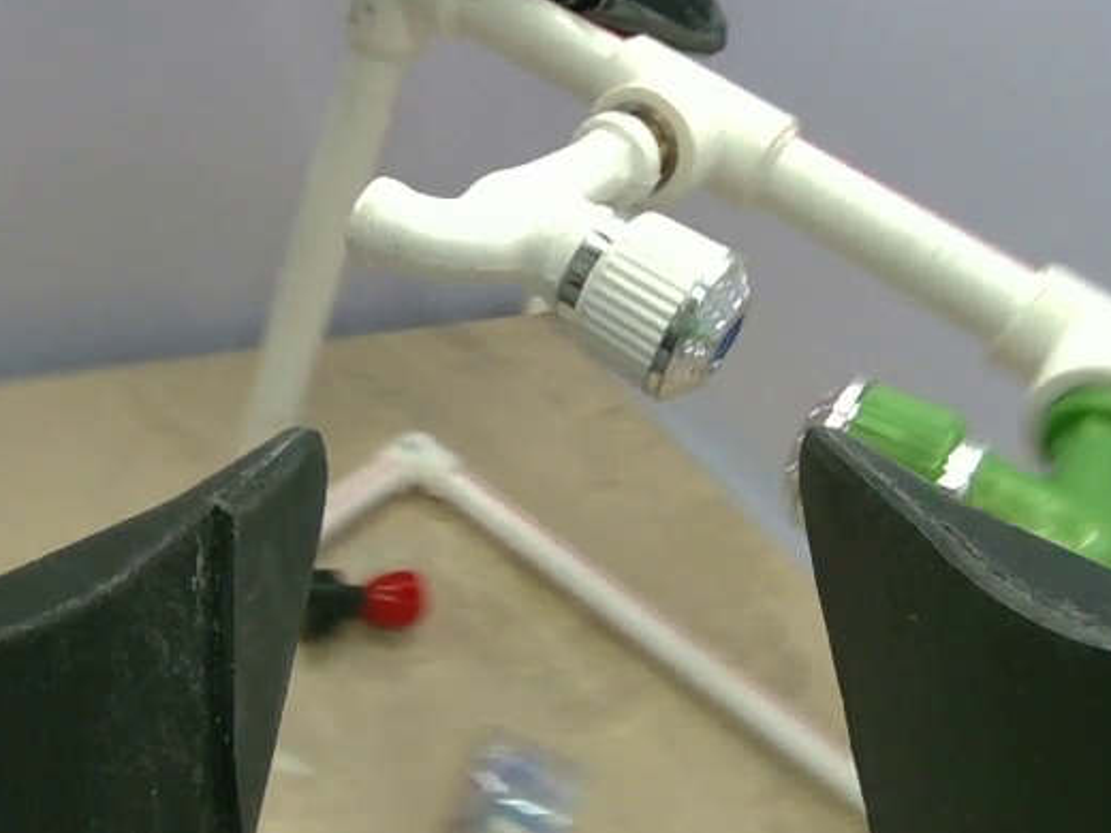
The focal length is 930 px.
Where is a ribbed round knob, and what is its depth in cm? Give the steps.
Location: (652, 297)
Edges: (580, 250), (729, 349)
Apparent size = √((729 − 580)² + (349 − 250)²) = 179 px
Physical size ≈ 4.0 cm
Distance = focal length × physical size ÷ apparent size = 930 × 4.0 ÷ 179 = 20.8 cm
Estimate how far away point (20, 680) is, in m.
0.067
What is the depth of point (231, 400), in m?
0.675
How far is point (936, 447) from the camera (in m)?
0.203
